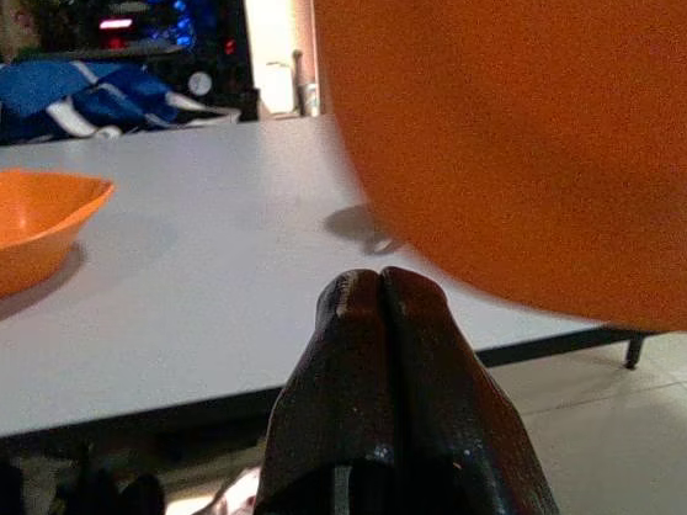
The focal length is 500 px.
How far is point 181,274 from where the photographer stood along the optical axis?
35.9 centimetres

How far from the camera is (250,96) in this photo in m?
1.159

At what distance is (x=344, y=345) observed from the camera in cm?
7.0

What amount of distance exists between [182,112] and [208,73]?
0.559 ft

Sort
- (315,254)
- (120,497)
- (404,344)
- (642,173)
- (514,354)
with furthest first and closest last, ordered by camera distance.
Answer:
1. (120,497)
2. (315,254)
3. (514,354)
4. (642,173)
5. (404,344)

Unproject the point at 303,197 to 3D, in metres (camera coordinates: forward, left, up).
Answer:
(0.485, 0.038, 0.058)

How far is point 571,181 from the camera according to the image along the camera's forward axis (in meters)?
0.126

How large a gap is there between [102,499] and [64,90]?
2.288ft

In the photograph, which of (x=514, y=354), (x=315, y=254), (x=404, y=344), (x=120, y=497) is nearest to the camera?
(x=404, y=344)

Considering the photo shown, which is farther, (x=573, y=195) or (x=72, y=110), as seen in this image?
(x=72, y=110)

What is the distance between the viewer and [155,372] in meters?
0.260

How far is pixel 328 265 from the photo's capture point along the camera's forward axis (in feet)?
1.168

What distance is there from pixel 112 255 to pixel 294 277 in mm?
156

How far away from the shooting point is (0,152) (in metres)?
0.777

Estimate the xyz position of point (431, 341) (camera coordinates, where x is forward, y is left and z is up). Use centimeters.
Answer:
(7.1, -1.2, -1.2)

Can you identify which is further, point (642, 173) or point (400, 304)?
point (642, 173)

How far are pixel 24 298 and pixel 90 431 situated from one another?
153 millimetres

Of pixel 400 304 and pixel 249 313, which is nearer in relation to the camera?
pixel 400 304

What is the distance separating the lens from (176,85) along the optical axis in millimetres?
1061

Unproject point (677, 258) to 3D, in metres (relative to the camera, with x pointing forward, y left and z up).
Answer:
(0.113, -0.076, 0.000)

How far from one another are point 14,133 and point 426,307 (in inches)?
39.73

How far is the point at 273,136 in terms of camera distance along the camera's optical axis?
77.8cm
